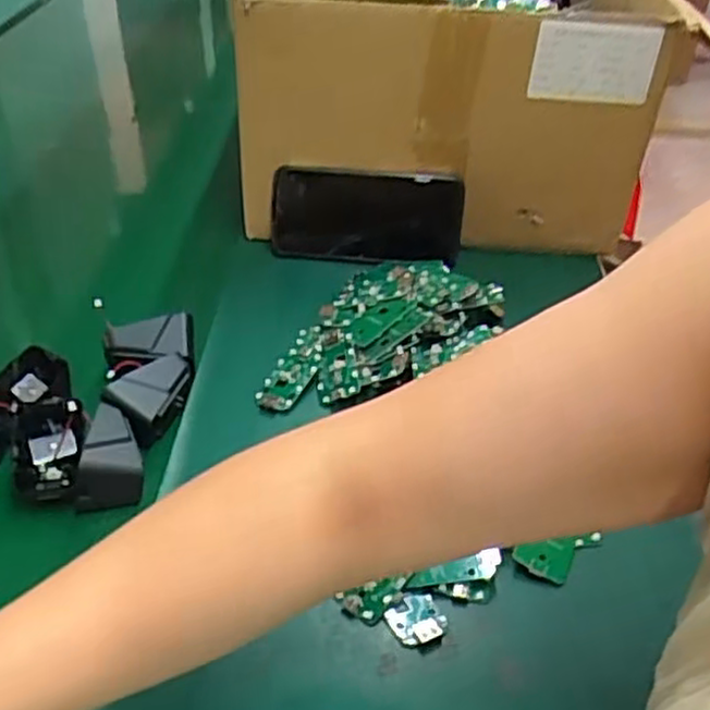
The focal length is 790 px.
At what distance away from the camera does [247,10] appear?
0.666 m

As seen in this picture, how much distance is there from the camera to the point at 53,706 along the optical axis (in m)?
0.293

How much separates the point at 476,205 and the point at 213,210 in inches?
19.04

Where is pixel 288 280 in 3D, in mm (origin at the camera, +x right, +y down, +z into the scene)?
(-60, -65, 712)

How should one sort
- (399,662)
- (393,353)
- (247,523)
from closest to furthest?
(247,523) → (399,662) → (393,353)

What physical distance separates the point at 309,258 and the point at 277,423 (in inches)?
9.19

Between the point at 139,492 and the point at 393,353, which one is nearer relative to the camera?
the point at 139,492

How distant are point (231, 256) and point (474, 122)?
241 millimetres

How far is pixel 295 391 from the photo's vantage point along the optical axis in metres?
0.579

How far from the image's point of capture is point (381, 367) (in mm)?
582

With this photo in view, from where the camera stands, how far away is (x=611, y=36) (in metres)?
0.676

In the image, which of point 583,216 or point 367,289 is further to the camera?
point 583,216

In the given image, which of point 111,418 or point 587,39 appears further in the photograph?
point 587,39

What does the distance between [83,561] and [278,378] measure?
29.3 cm

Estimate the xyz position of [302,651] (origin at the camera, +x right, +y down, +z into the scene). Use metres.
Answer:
(-0.028, 0.160, 0.414)

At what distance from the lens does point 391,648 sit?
41.7 cm

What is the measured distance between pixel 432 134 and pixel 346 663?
460 mm

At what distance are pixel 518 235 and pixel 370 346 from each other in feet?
0.827

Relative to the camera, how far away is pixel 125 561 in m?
0.299

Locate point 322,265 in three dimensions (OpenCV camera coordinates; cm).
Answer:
(-3.0, -8.2, 74.1)

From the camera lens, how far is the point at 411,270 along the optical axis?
2.142 ft

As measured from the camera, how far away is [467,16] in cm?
66.4

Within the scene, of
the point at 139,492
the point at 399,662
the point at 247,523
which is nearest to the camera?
the point at 247,523
